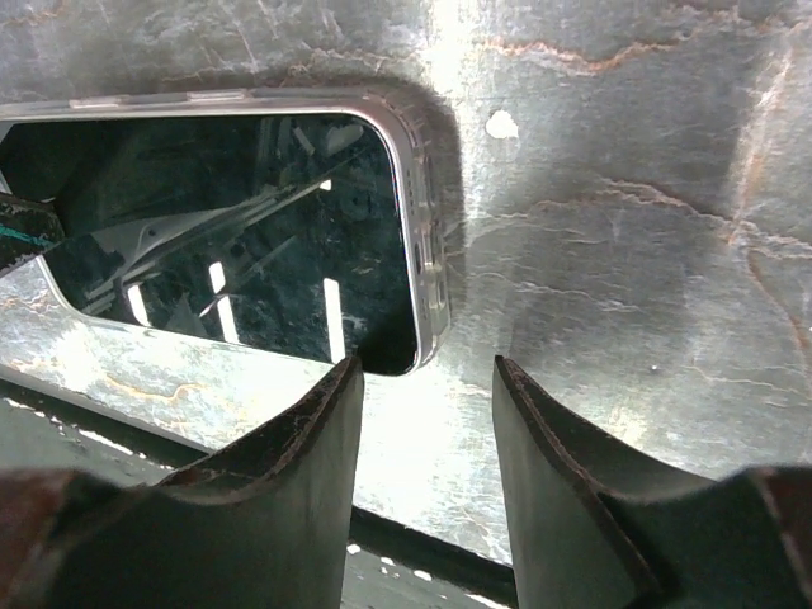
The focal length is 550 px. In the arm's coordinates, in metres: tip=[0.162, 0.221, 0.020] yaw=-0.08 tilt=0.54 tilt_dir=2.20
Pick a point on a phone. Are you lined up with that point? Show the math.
Phone: pixel (229, 240)
Spot straight below the gripper: (426, 370)
Offset right in the picture ≈ -0.056 m
Offset up in the picture ≈ 0.032 m
Picture right, in the arm's axes = (cos(yaw), sin(yaw)) = (cos(-0.08), sin(-0.08)) = (0.997, -0.080)
Picture up, in the arm's axes = (-sin(yaw), cos(yaw)) = (0.080, 0.997)
Move = offset right · picture right + offset up · picture up = -0.056 · (0.997, -0.080) + 0.032 · (0.080, 0.997) = (-0.053, 0.036) m
New position = tip + move = (0.162, 0.221) + (-0.053, 0.036) = (0.109, 0.257) m
Length of the move = √((-0.053)² + 0.036²) = 0.064 m
Lined up (within 0.02 m)? 0.064 ≥ 0.02, so no
